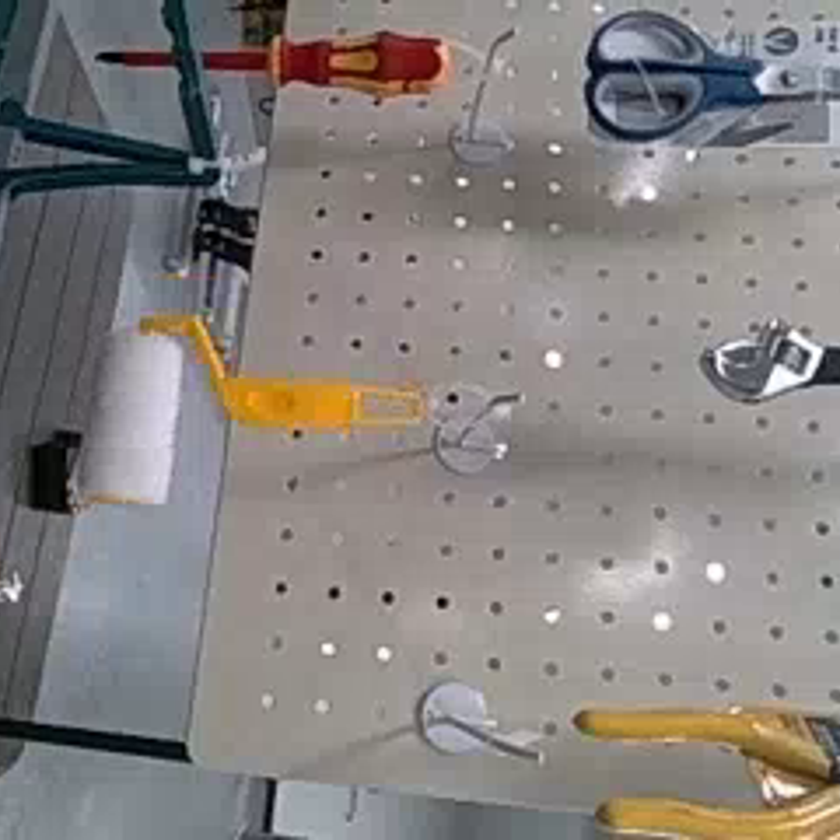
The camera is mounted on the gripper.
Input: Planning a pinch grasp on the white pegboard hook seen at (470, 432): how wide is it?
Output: 40 mm.
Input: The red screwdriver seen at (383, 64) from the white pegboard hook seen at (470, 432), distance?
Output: 209 mm.
